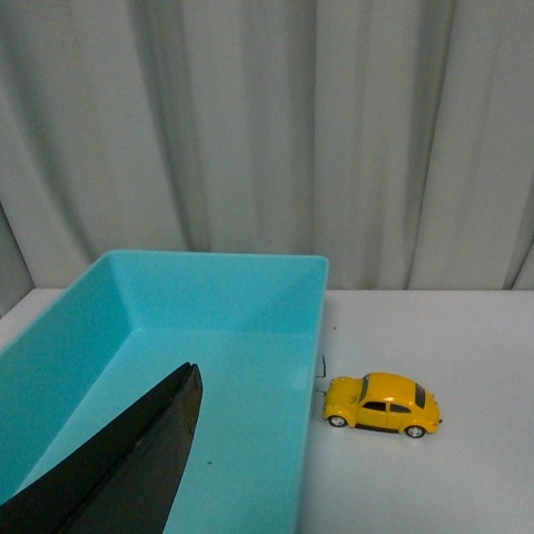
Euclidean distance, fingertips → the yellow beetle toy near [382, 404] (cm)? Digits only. 30.4
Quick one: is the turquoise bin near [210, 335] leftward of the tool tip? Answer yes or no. Yes.
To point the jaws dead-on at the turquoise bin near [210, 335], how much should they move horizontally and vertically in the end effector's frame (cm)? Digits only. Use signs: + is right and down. (-14.8, 24.8)
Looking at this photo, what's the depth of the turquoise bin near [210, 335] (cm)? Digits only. 51.2
